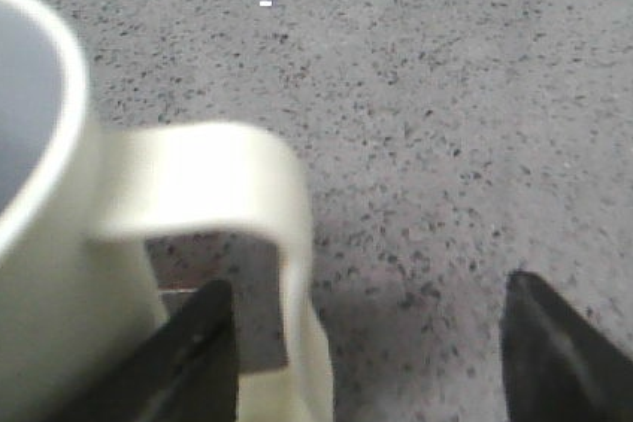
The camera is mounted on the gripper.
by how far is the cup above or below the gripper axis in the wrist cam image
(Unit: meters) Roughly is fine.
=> up 0.04 m
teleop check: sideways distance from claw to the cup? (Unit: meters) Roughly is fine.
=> left 0.04 m
